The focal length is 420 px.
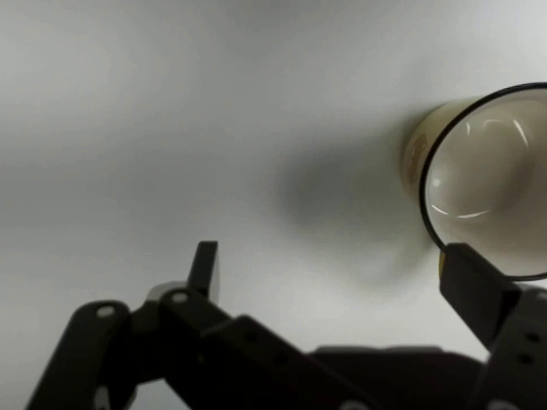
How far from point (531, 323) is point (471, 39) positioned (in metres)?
0.215

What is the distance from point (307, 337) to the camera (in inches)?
12.86

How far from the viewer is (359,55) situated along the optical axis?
27.1 centimetres

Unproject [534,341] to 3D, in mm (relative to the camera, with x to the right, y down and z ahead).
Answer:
(56, 30, 92)

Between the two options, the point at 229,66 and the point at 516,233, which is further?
the point at 229,66

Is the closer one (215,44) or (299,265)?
(215,44)

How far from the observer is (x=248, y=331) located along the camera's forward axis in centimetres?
9.3

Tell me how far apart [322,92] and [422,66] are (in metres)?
0.064

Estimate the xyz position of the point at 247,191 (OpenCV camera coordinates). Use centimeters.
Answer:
(-1.9, -1.0, 30.2)

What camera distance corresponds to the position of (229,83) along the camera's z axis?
0.284 metres

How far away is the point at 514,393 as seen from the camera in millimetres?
75

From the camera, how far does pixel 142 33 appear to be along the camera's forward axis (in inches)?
11.10

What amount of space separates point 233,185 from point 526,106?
0.615 feet

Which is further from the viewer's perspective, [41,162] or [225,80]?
[41,162]

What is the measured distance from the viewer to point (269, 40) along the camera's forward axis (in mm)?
274

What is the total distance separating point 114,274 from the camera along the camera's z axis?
0.332 meters

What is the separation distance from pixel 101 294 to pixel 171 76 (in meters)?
0.186

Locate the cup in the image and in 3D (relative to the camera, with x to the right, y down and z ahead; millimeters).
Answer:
[503, 171], at (147, -21, 275)
